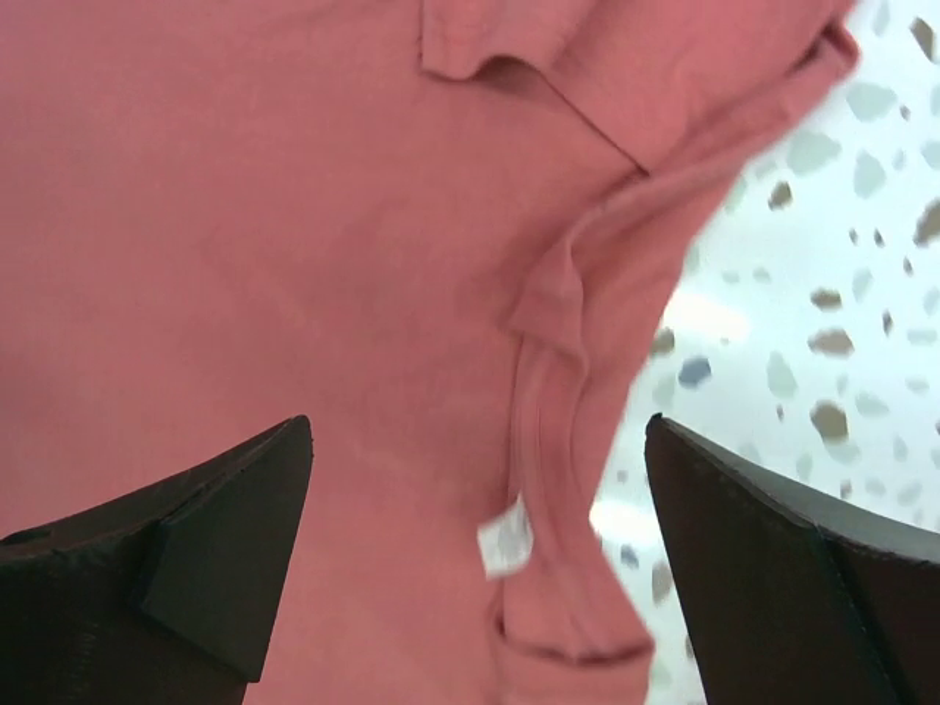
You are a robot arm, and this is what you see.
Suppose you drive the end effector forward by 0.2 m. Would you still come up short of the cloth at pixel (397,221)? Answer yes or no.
no

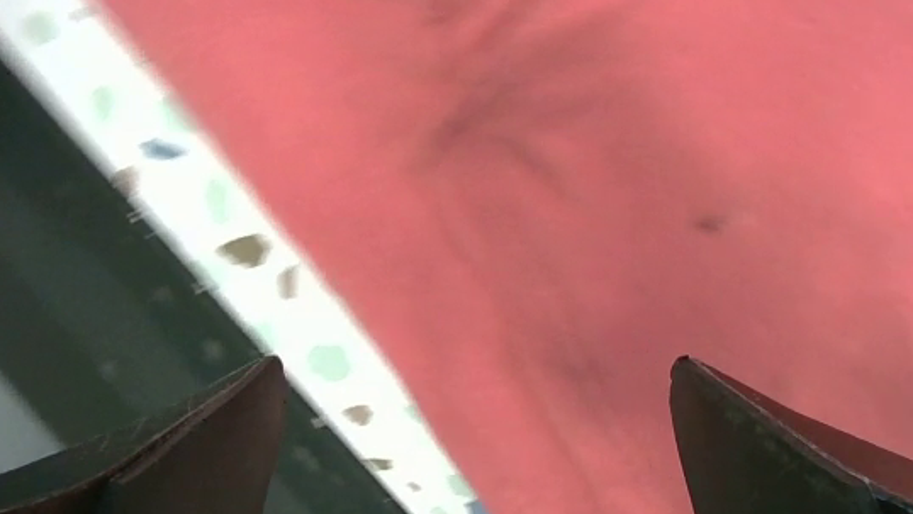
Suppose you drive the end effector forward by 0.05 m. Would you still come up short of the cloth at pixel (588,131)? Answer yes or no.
yes

